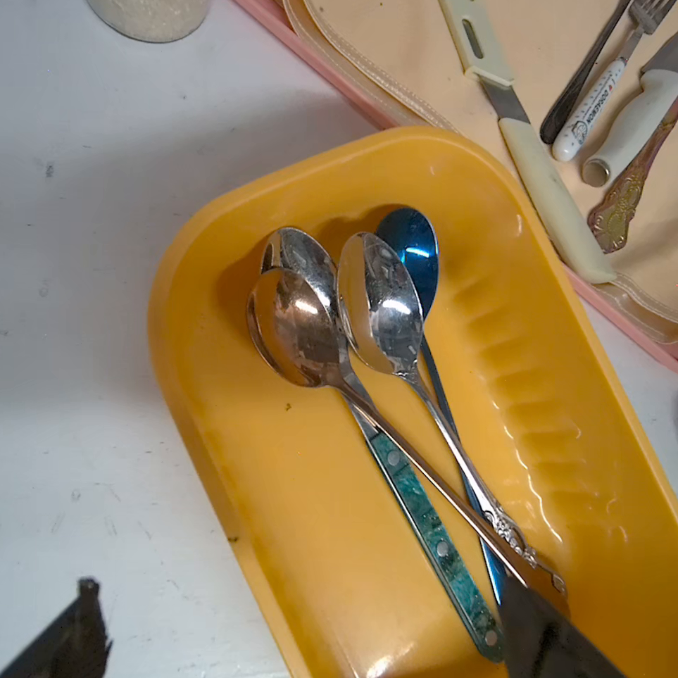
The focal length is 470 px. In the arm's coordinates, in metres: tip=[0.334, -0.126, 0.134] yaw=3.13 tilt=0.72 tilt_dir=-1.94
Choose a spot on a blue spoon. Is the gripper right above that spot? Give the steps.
Blue spoon: at (407, 232)
Spot straight below the gripper: (249, 548)
Offset right in the image: about 0.076 m
Offset up in the image: about 0.119 m
Image right, in the arm's axes = (cos(yaw), sin(yaw)) = (cos(3.13), sin(3.13)) = (-1.000, 0.012)
Image up, in the arm's axes = (-sin(yaw), cos(yaw)) = (-0.012, -1.000)
Move = offset right * image right + offset up * image up = 0.076 * (-1.000, 0.012) + 0.119 * (-0.012, -1.000) = (-0.077, -0.118) m
New position = tip + move = (0.334, -0.126) + (-0.077, -0.118) = (0.257, -0.244) m
Distance to move = sqrt((-0.077)^2 + (-0.118)^2) = 0.141 m
Lined up (within 0.02 m)? 0.141 >= 0.02, so no
